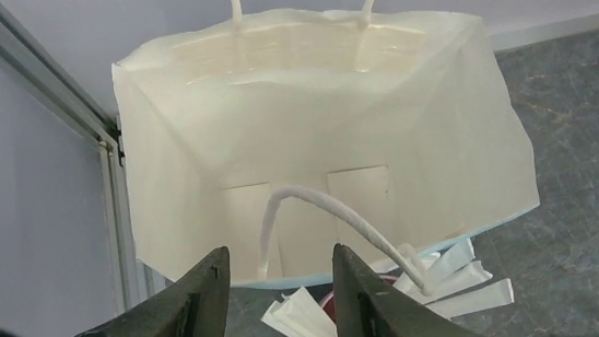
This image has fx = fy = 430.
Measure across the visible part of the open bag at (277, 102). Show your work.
Real size ≈ 20.6 cm
Edges: (122, 130), (497, 64)
Size in the image = √((497 − 122)² + (130 − 64)²) = 381 px
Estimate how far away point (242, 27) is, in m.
0.249
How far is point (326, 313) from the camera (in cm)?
31.5
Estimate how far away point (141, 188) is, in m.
0.228
